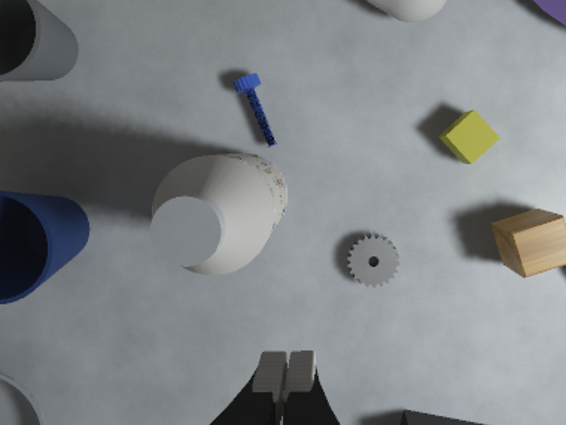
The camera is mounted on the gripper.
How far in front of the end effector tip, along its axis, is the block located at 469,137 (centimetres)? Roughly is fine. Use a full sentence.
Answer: The along-axis distance from the fingertips to the block located at 469,137 works out to 27 centimetres.
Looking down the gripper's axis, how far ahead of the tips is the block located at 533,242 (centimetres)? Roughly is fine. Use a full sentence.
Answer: Along where the gripper points, the separation between its tips and the block located at 533,242 is 25 centimetres.
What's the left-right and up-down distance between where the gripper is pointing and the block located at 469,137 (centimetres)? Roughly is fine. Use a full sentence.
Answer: Relative to where the gripper currently aims, the block located at 469,137 lies 11 centimetres to the right and 6 centimetres up.
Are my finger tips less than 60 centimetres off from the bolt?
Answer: yep
